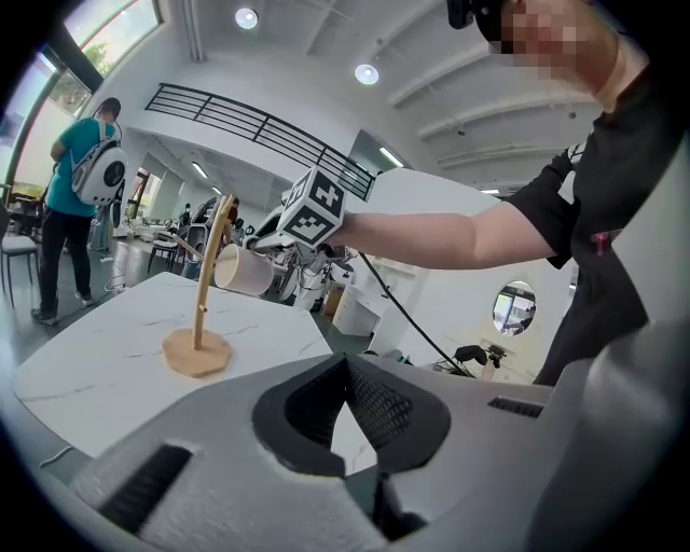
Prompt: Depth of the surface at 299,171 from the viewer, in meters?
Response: 3.19

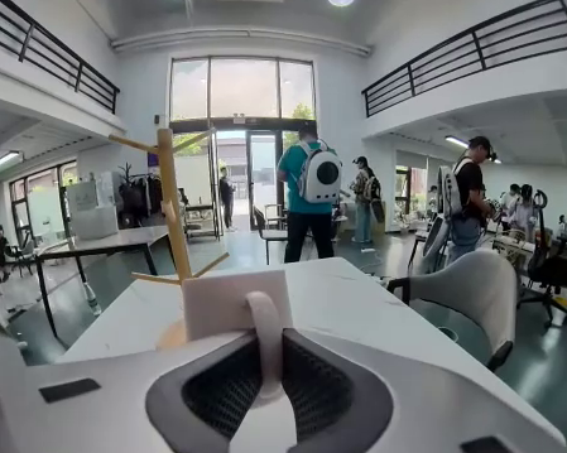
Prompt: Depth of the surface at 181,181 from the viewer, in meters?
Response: 3.92

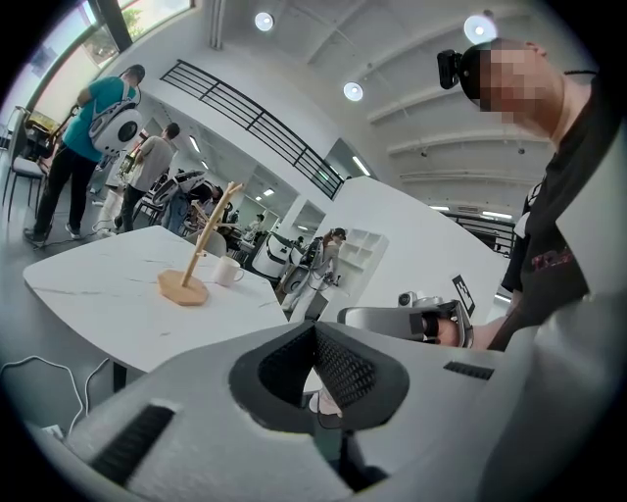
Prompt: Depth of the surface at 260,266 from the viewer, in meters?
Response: 2.91

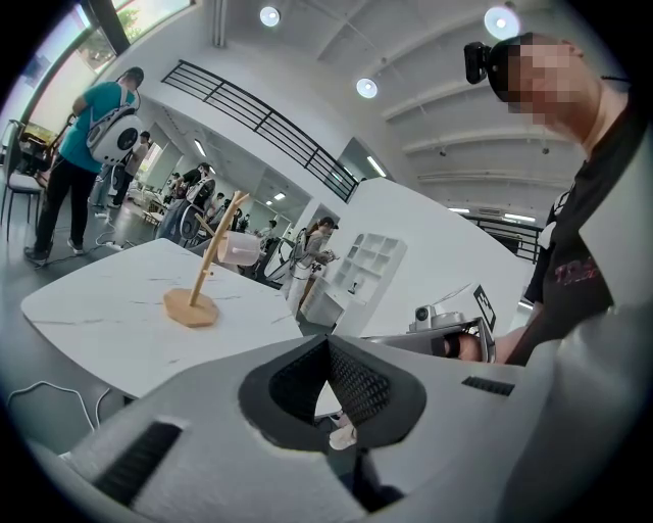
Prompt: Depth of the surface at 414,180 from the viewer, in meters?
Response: 5.07

